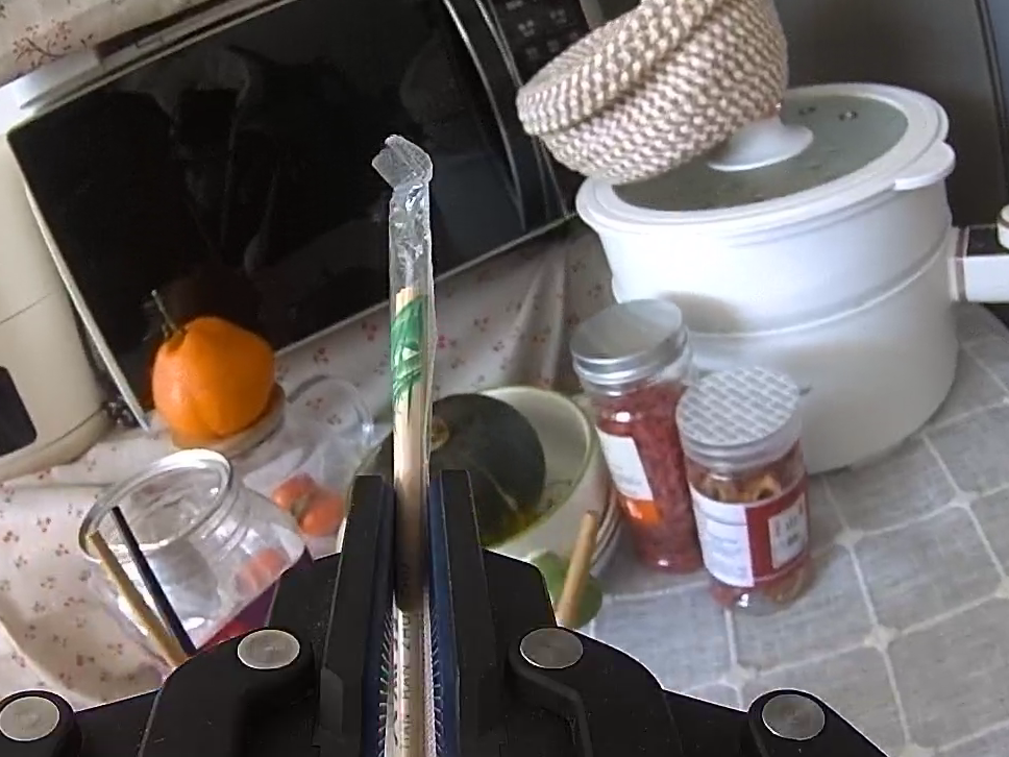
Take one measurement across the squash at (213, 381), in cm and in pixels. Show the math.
True size ≈ 7.7 cm
Opposite edges: (152, 373), (273, 390)
Size in the image = √((273 − 152)² + (390 − 373)²) = 122 px
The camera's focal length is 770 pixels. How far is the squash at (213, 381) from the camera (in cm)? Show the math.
Distance = focal length × true size / size in the image = 770 × 7.7 / 122 = 48.6 cm
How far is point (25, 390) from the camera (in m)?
0.595
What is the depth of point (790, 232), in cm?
34.1
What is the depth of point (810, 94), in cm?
47.8
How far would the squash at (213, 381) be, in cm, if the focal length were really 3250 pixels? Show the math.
Distance = focal length × true size / size in the image = 3250 × 7.7 / 122 = 205.1 cm
